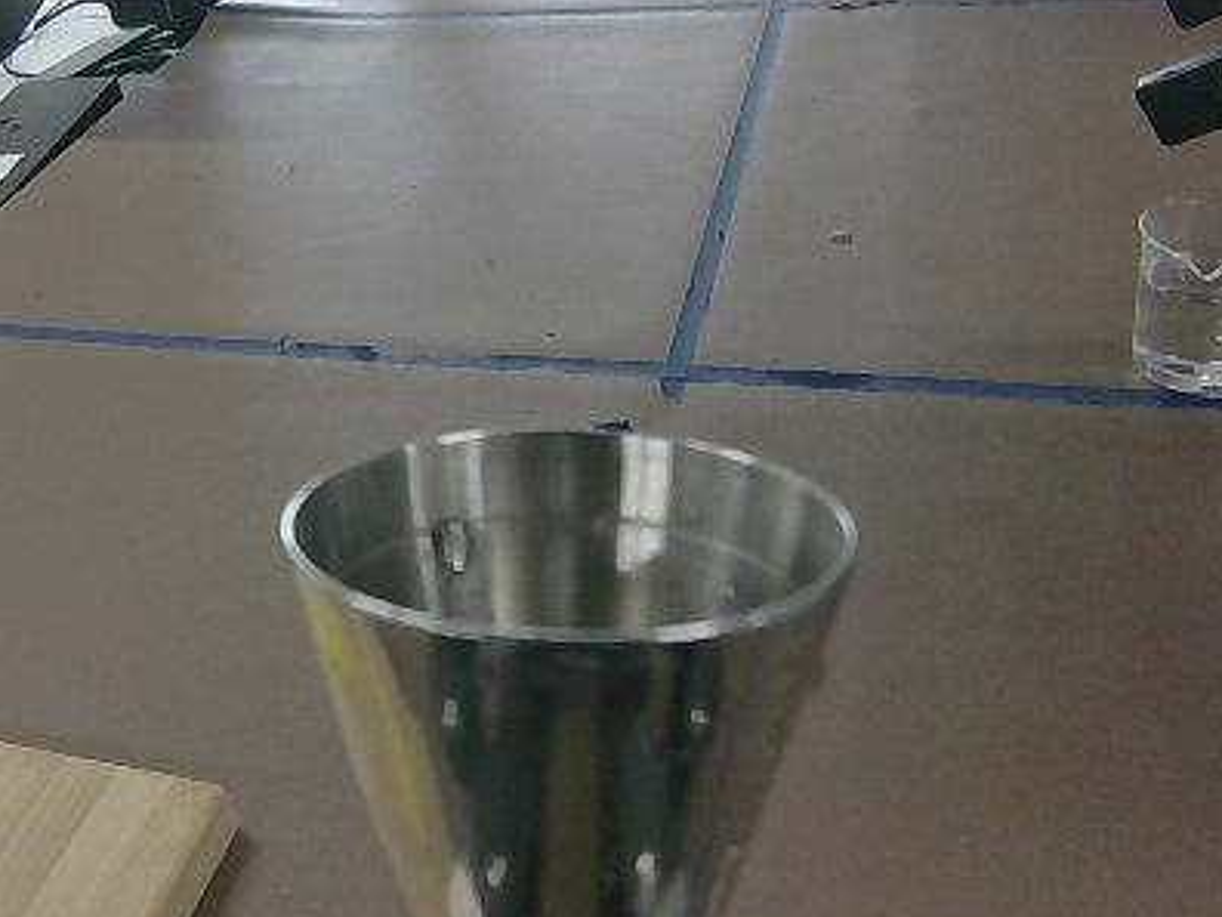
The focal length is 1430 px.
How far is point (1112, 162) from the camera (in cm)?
67.4
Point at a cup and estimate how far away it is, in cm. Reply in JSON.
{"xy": [1214, 251], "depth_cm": 51.3}
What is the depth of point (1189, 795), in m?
0.38
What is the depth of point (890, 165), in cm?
70.2
